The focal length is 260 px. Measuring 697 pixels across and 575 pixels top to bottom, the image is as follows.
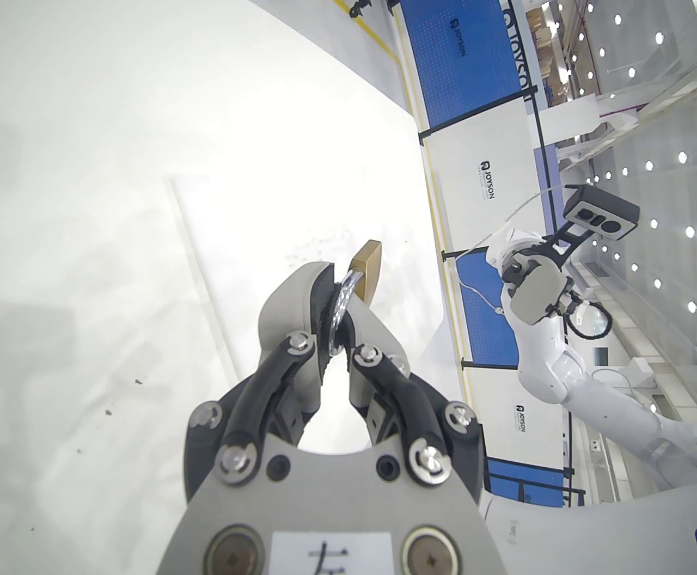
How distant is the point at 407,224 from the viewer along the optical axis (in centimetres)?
60.0

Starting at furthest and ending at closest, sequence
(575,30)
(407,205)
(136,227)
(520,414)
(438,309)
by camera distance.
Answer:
(575,30)
(520,414)
(438,309)
(407,205)
(136,227)

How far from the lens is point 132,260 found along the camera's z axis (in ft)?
0.567

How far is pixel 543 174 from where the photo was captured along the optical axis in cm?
246.7

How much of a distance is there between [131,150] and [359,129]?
36.5cm

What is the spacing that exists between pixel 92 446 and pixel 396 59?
3556 millimetres

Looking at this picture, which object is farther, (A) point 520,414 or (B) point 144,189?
(A) point 520,414

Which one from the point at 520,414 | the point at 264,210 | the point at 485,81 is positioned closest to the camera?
the point at 264,210

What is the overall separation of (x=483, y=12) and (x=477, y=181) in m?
1.575

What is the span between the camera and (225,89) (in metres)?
0.238

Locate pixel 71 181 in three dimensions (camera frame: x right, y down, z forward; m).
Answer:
(-0.164, -0.066, 0.148)

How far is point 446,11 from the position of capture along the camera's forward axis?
7.862 feet

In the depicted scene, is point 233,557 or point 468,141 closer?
point 233,557

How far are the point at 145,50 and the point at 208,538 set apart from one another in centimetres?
29.6

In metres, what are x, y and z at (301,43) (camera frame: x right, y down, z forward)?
(-0.050, -0.328, 0.332)

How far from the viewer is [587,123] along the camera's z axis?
14.646ft

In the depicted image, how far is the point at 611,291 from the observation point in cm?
533.0

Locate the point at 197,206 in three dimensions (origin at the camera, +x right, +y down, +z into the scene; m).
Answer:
(-0.116, -0.067, 0.211)

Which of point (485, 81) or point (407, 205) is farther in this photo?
point (485, 81)

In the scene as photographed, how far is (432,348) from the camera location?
9.132ft

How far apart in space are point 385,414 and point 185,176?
22.6 centimetres

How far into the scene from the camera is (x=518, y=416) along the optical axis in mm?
3441

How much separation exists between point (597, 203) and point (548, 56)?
21.460 ft
